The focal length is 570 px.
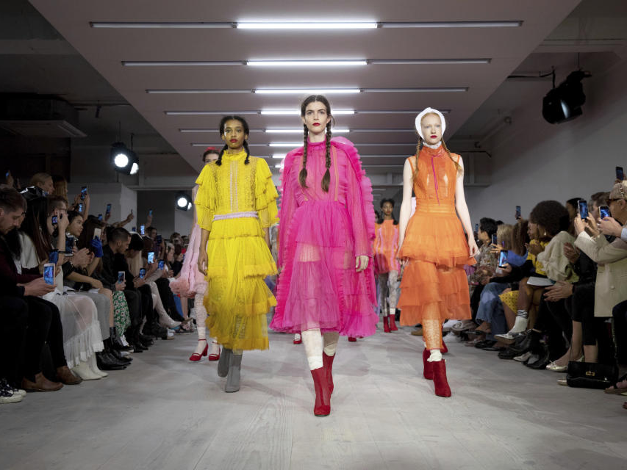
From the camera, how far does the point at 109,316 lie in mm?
3926

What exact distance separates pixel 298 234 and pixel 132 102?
19.4 feet

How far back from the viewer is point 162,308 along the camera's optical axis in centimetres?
592

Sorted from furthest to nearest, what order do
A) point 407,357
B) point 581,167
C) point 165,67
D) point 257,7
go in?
point 581,167
point 165,67
point 257,7
point 407,357

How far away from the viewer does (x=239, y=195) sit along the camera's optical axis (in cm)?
316

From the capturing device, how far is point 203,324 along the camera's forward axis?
4.27 metres

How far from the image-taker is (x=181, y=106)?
791 cm

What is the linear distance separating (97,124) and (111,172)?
5.53 ft

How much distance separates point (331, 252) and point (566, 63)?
6877mm

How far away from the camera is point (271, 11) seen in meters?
5.22

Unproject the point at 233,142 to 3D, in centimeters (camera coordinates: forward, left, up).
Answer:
(324, 45, 53)

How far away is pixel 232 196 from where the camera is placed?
3.17 meters

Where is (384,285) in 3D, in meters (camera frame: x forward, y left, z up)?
(7.05, -0.88, -0.62)

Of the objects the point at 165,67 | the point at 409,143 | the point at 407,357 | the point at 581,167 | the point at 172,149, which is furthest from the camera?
the point at 172,149

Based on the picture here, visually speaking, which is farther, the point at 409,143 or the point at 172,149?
the point at 172,149

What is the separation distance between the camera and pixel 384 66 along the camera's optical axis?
21.4 ft

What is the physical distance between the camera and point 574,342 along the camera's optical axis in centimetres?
337

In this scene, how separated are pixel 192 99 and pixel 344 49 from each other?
246cm

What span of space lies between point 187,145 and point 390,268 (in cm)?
504

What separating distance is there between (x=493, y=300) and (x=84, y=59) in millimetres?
6542

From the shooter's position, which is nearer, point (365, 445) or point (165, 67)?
point (365, 445)

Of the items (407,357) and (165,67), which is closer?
(407,357)

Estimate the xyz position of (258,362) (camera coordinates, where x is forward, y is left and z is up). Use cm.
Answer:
(409, 39, -91)
